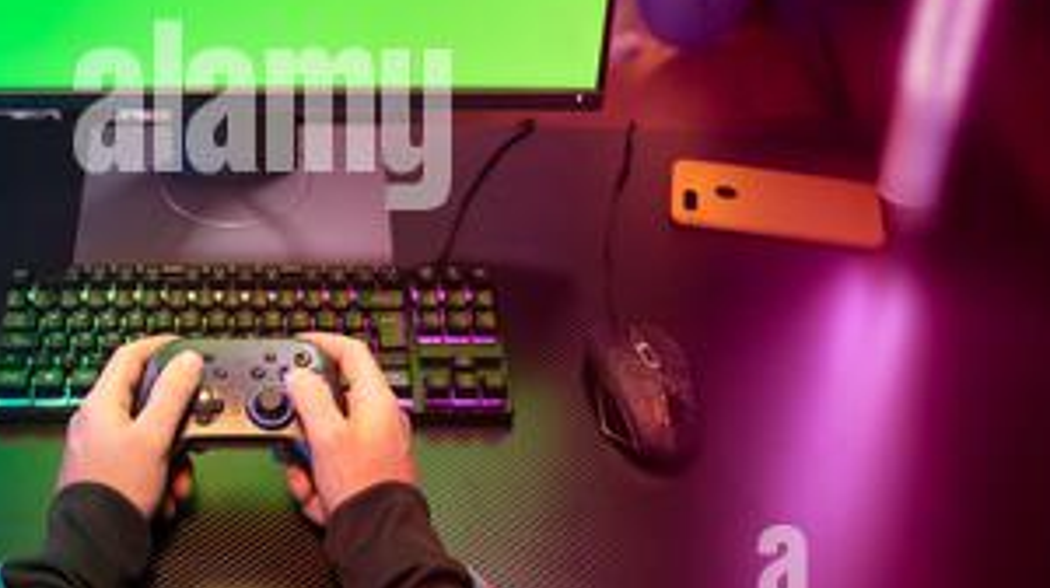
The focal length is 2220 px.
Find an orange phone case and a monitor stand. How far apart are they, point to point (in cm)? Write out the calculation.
Orange phone case: pixel (778, 204), depth ≈ 164.4 cm
Monitor stand: pixel (236, 218), depth ≈ 162.9 cm
Offset in the image plane ≈ 40.2 cm
Depth offset = 164.4 - 162.9 = 1.5 cm
Total distance = √(offset in the image plane² + depth offset²) = √(40.2² + 1.5²) = 40.2 cm
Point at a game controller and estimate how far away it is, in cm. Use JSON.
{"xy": [243, 386], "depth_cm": 146.8}
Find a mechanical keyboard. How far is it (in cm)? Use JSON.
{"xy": [253, 302], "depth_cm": 153.5}
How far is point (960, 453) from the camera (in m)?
1.46
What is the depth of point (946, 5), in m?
1.64
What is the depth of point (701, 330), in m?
1.55
